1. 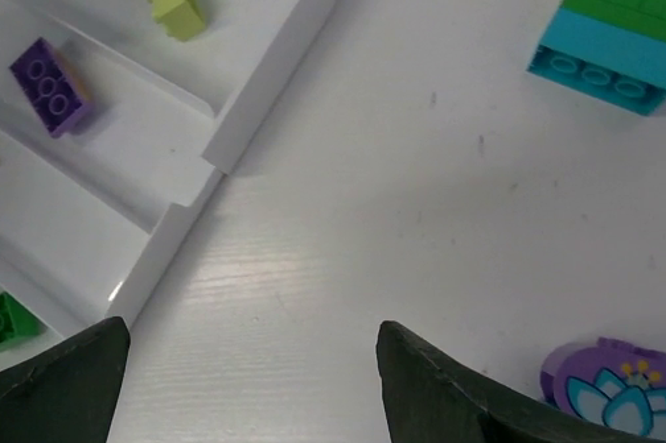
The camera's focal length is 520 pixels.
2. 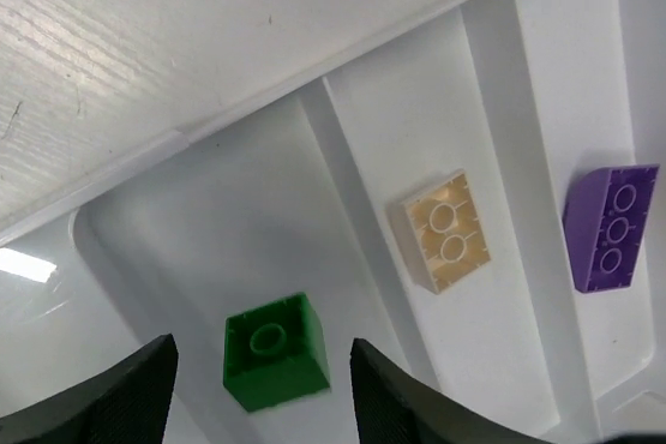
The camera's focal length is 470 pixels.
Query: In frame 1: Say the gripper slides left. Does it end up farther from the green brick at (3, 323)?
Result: No.
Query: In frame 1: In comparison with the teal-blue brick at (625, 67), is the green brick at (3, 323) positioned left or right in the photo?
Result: Left.
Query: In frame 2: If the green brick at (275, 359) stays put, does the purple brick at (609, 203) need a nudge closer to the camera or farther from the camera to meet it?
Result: Closer.
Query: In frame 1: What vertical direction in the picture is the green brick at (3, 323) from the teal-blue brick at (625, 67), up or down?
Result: Down.
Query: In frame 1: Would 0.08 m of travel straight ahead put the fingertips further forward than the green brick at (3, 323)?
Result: No.
